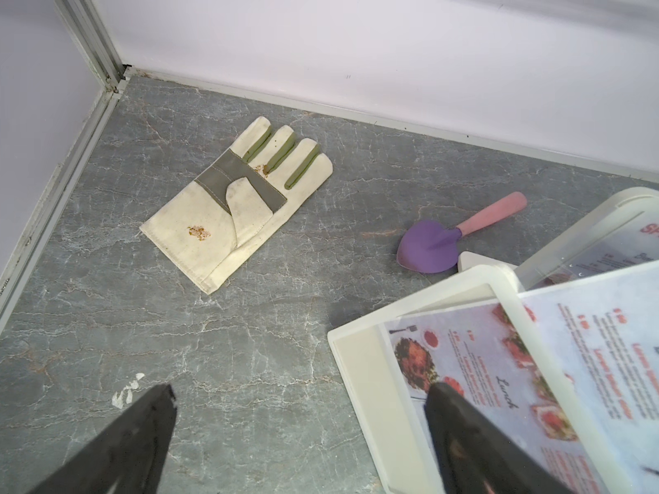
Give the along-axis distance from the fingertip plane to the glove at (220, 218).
about 289 mm
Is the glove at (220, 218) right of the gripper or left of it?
left
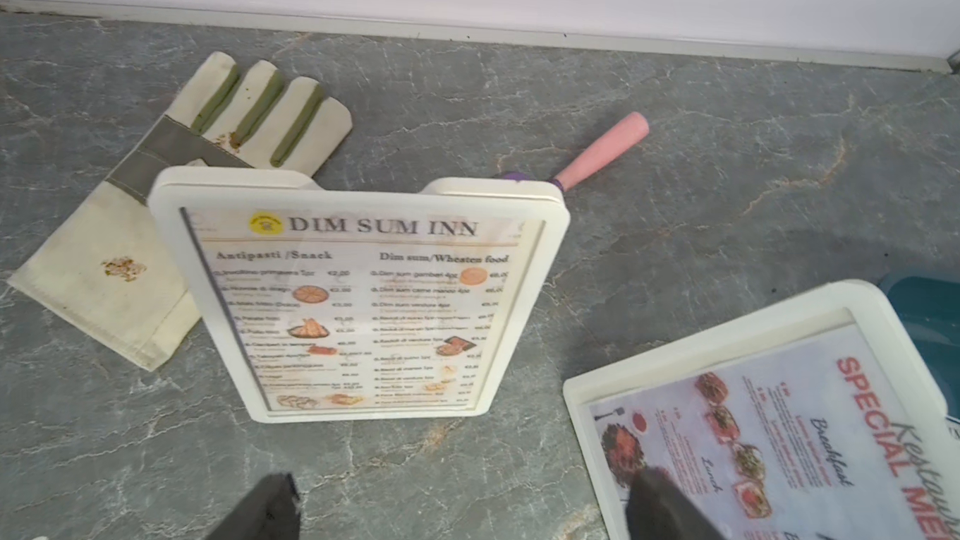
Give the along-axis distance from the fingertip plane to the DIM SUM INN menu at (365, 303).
about 137 mm
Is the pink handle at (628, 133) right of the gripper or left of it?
right
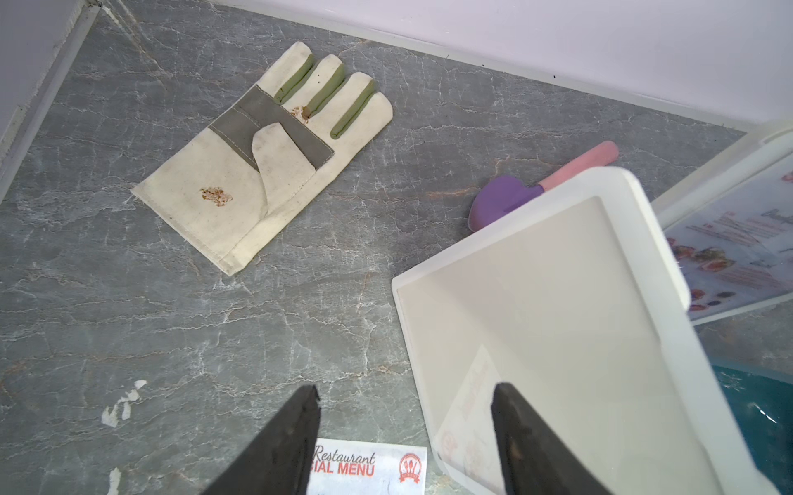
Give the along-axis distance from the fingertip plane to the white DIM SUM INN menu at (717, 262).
about 117 mm
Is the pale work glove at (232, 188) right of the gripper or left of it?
left
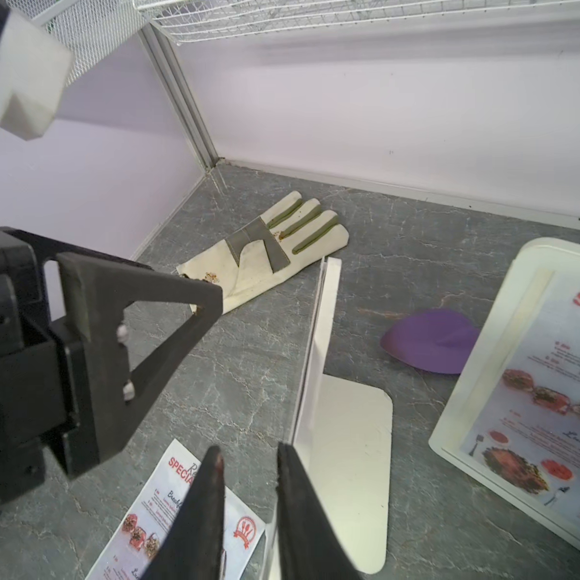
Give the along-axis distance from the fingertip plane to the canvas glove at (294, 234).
about 418 mm
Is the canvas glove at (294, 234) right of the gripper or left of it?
right
